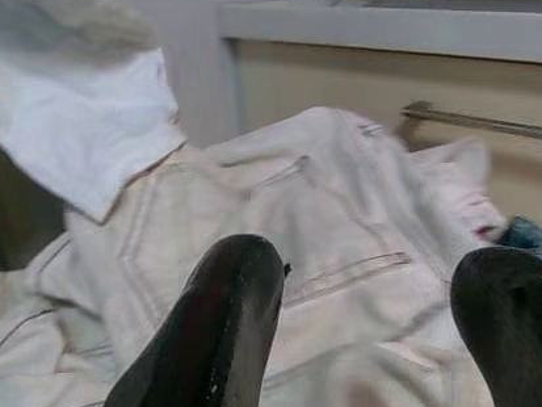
1. the depth at the spot at pixel <92, 40>? Give it in centimetres.
33.8
2. Which one is deeper in the image, the spot at pixel <457, 30> or the spot at pixel <365, 263>?
spot at pixel <457, 30>
3. Estimate depth: the spot at pixel <114, 175>. Give it in centimetres.
33.0
4. Where along the depth axis is the spot at pixel <54, 76>, counting from the camera? Give it in centimetres.
33.8
5. How far does the spot at pixel <349, 87> lie from the point of view of this shot? Give it in centimetres.
52.2
6. Taking 10 centimeters as the threshold, is the spot at pixel <47, 260> beyond it from the camera? Yes or no?
Yes
